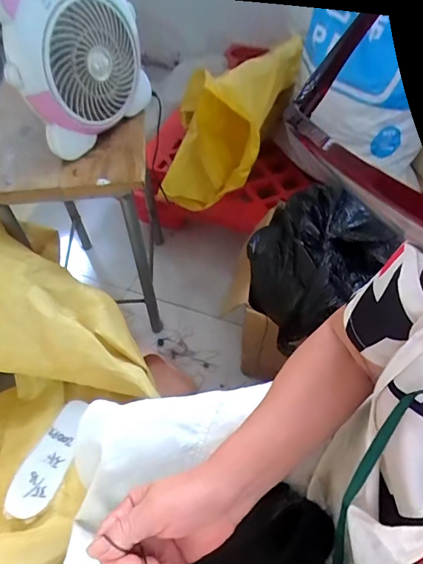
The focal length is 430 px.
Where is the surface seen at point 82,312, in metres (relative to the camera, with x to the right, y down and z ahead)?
(-0.225, 0.054, 0.760)

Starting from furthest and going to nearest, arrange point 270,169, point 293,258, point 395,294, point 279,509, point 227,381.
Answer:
point 270,169
point 227,381
point 293,258
point 279,509
point 395,294

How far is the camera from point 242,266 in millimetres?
957

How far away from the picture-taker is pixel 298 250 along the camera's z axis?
0.795m

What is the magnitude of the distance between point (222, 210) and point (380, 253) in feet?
2.107

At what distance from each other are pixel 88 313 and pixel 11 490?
0.306m

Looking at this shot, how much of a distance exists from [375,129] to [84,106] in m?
0.701

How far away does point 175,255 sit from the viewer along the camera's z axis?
52.14 inches

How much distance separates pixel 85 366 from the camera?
751mm

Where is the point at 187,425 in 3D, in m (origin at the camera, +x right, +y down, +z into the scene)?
(-0.028, 0.166, 0.499)

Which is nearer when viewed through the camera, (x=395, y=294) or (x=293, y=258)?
(x=395, y=294)

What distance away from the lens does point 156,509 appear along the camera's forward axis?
333 mm

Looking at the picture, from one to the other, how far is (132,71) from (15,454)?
0.709m

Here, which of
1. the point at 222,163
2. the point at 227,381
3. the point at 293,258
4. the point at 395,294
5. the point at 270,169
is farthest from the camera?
the point at 270,169

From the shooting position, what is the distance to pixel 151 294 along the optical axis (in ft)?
3.369

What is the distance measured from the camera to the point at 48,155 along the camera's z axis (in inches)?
28.47

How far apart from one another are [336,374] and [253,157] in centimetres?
70.0

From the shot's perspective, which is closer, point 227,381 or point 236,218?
point 227,381

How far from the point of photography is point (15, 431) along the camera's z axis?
2.588ft

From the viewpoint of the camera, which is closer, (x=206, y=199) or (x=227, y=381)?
(x=227, y=381)

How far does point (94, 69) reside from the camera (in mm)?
646

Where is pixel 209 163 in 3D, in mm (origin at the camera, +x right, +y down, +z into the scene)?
(-5, -313, 1140)

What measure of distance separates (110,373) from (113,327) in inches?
3.23
